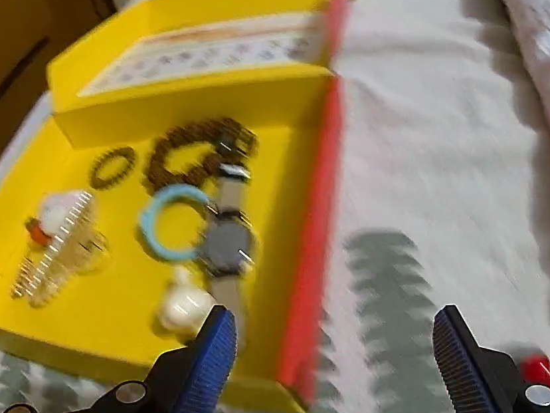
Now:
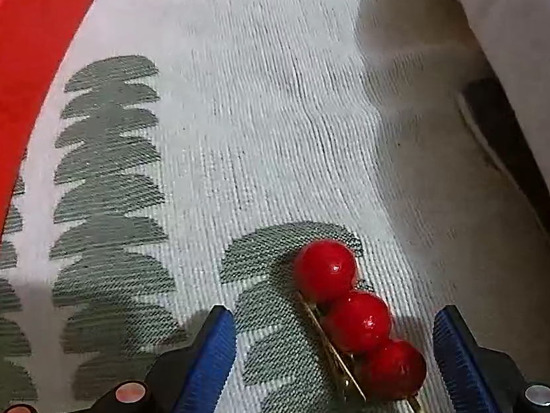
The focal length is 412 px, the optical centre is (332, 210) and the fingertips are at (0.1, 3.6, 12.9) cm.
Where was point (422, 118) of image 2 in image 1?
out of view
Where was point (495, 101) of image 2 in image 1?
out of view
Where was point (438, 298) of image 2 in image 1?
out of view
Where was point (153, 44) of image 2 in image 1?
[402, 222]
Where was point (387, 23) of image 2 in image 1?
[549, 217]
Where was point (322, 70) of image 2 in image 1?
[515, 250]
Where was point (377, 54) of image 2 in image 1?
[545, 239]
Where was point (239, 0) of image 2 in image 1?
[455, 194]
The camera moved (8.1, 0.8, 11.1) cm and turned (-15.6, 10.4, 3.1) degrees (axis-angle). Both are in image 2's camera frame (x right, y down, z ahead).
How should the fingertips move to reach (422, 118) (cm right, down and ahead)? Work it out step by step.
In image 1: out of view, so can't triangulate
Depth ≈ 16.6 cm
Right of the camera ≈ 3.8 cm
Down from the camera ≈ -3.8 cm
Offset = (right, down, depth) - fingertips = (3.8, -3.8, 16.6) - (0.1, 3.6, 12.9) = (3.7, -7.4, 3.7) cm
Between the fingers? no
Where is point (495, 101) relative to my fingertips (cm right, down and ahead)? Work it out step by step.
In image 1: out of view, so can't triangulate
Depth ≈ 16.8 cm
Right of the camera ≈ 7.2 cm
Down from the camera ≈ -4.8 cm
Offset = (right, down, depth) - fingertips = (7.2, -4.8, 16.8) - (0.1, 3.6, 12.9) = (7.1, -8.4, 3.9) cm
Between the fingers? no
